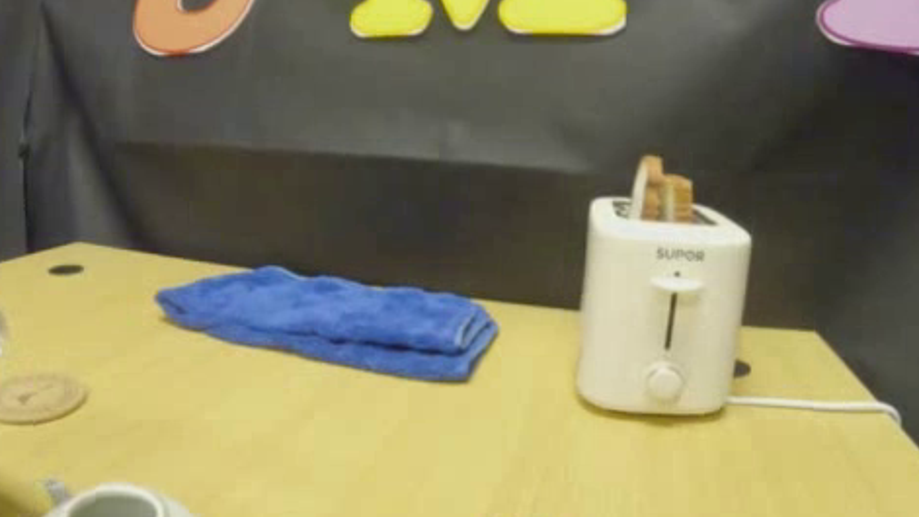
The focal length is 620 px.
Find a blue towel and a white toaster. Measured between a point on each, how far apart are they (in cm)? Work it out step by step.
Blue towel: at (406, 332), depth: about 58.0 cm
White toaster: at (666, 270), depth: about 45.9 cm
Gap in the image plane: about 23.2 cm
Depth gap = 58.0 - 45.9 = 12.1 cm
Straight-line distance = sqrt(gap in the image plane^2 + depth gap^2) = sqrt(23.2^2 + 12.1^2) = 26.2 cm
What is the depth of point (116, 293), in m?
0.66
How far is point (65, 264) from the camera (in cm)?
75.4
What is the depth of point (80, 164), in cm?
90.0
